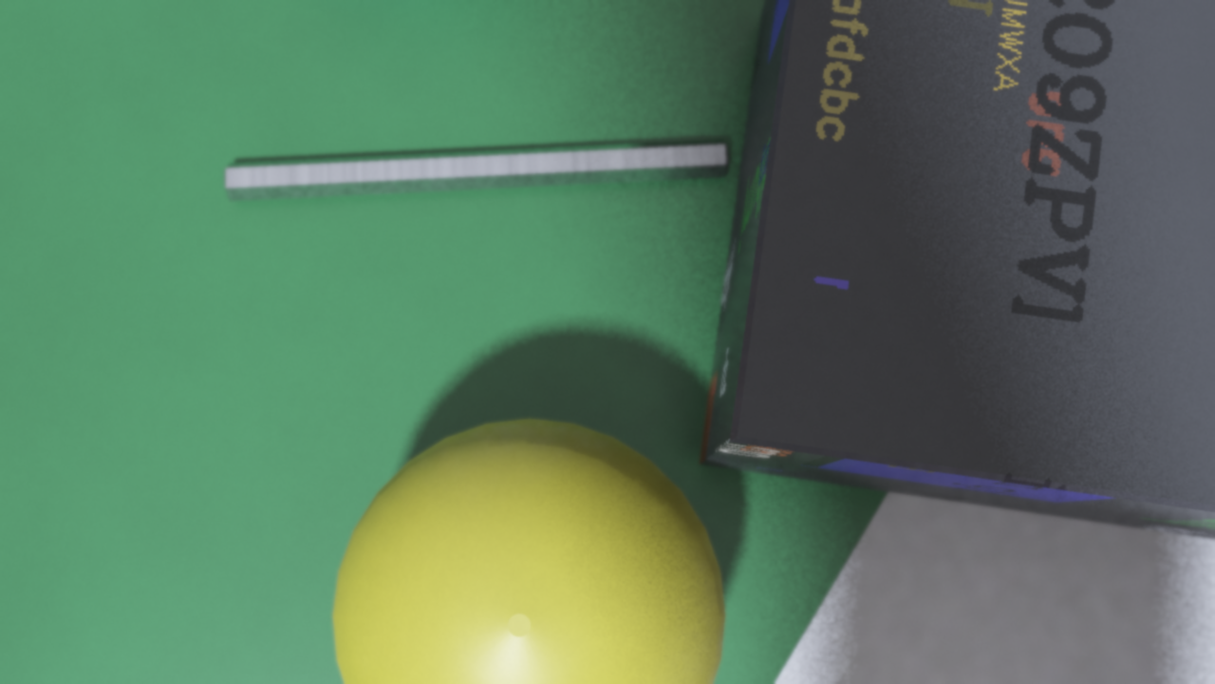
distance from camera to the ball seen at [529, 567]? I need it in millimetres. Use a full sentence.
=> The distance between the lens and the ball seen at [529, 567] is 200 millimeters.
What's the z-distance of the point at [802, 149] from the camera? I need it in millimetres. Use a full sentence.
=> Relative to the camera, the point at [802, 149] sits at a depth of 196 millimeters.
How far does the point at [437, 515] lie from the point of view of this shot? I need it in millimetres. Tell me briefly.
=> The depth of the point at [437, 515] is 206 millimeters.
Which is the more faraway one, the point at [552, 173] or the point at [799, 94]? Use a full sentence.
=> Between the point at [552, 173] and the point at [799, 94], the more distant from the lens is the point at [552, 173].
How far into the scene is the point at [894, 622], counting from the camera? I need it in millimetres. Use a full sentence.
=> Measured from the camera, the point at [894, 622] is 255 millimeters away.
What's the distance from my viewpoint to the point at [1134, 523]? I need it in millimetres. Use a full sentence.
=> The photo places the point at [1134, 523] at a depth of 243 millimeters.
